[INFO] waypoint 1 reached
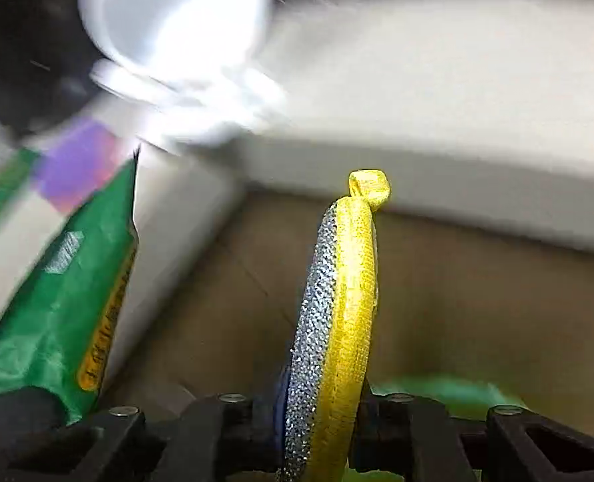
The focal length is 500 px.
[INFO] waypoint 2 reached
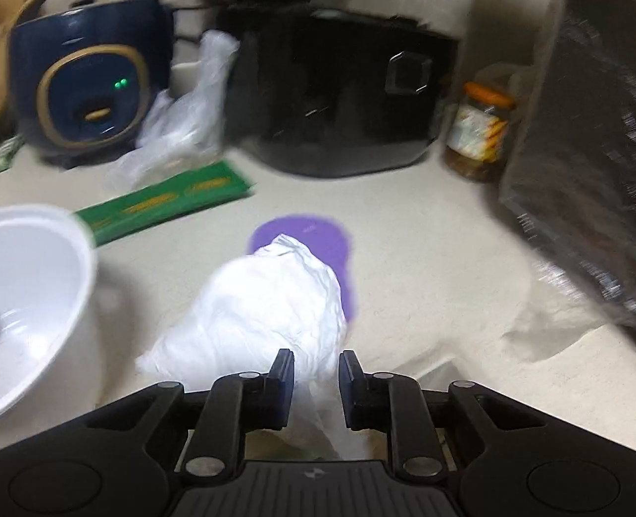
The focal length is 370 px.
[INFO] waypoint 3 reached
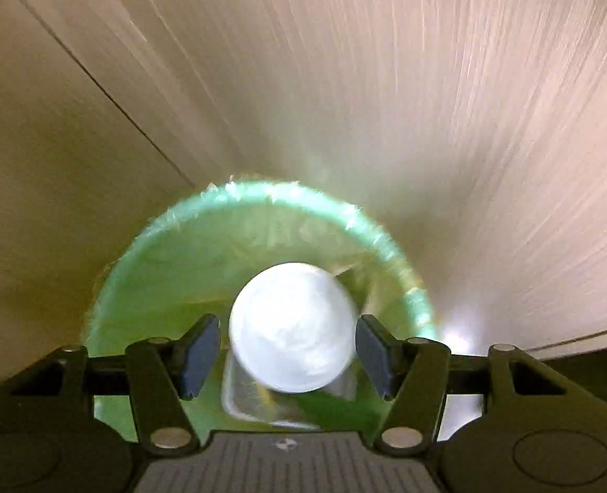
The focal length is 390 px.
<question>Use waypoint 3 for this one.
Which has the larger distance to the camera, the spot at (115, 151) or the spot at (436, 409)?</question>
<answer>The spot at (115, 151)</answer>
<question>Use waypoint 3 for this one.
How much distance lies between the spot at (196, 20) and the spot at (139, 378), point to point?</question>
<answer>8.0in</answer>
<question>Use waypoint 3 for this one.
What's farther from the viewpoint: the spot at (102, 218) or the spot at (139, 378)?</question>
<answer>The spot at (102, 218)</answer>
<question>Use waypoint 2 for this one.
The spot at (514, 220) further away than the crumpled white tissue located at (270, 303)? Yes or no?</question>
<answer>Yes</answer>
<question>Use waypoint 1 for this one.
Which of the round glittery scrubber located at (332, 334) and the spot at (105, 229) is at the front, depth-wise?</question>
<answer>The round glittery scrubber located at (332, 334)</answer>
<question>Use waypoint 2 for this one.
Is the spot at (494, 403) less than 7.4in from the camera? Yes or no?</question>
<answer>Yes</answer>
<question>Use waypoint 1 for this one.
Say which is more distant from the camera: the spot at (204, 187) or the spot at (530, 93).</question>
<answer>The spot at (204, 187)</answer>
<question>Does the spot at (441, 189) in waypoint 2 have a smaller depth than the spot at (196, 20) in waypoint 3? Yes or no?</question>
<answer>No</answer>
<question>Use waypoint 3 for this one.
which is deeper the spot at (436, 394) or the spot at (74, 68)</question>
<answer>The spot at (74, 68)</answer>
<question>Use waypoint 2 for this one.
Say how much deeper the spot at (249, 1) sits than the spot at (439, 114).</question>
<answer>2.5in</answer>
